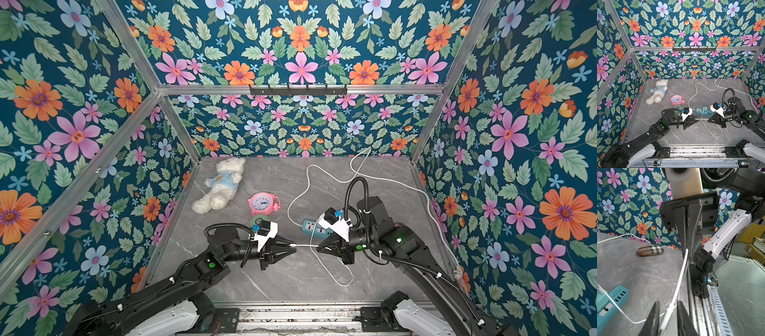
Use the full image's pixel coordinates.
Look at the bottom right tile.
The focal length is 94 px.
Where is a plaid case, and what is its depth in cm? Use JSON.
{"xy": [651, 250], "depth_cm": 56.7}
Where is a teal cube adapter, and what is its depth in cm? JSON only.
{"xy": [597, 301], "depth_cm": 24.1}
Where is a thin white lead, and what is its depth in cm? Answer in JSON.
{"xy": [615, 305], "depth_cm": 28.1}
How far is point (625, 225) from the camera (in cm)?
72.1
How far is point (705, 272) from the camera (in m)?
0.413
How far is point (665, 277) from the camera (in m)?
0.458
